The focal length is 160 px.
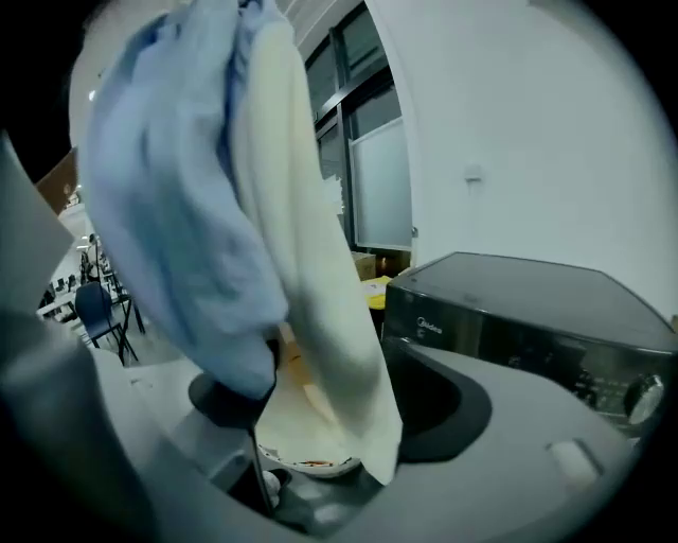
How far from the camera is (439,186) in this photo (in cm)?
76.5

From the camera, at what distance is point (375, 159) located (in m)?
1.441

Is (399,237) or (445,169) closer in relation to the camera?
(445,169)

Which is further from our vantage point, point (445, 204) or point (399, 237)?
point (399, 237)

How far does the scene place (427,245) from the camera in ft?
2.980

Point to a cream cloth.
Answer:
(308, 277)

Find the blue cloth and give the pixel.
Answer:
(175,203)

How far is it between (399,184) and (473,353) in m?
1.497

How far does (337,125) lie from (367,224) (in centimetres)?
145.2

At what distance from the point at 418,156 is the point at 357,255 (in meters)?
0.951

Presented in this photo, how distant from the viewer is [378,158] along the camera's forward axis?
1.406 meters

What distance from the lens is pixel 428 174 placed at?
2.604 feet

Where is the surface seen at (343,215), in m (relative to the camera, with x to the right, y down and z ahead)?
(0.103, -0.650, 1.926)

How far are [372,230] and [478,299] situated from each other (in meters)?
1.598

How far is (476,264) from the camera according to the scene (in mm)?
369

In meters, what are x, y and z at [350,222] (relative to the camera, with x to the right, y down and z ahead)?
(0.173, -0.543, 1.840)

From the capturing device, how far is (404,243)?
1.424 m

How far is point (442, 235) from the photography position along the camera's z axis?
0.824m

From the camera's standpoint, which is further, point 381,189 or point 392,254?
point 392,254
